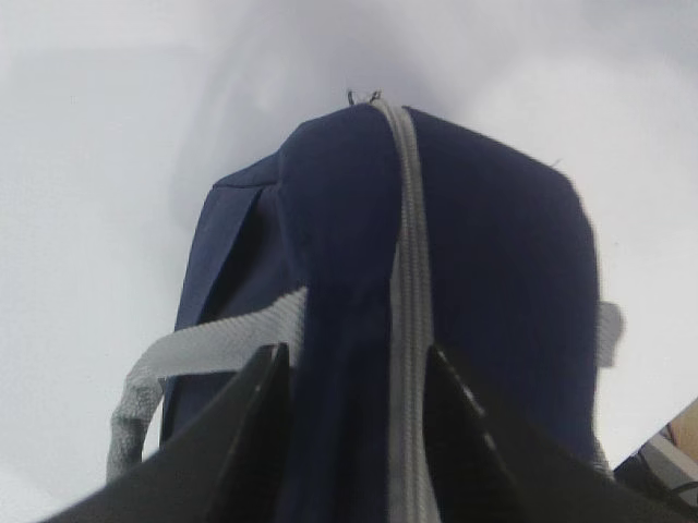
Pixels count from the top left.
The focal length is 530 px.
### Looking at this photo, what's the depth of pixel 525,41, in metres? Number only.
0.360

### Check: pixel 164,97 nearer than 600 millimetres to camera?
Yes.

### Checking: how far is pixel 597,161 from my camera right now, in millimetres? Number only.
366

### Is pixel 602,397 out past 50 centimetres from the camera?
No.

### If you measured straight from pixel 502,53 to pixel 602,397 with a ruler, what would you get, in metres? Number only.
0.237

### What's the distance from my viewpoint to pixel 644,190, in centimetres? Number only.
37.1

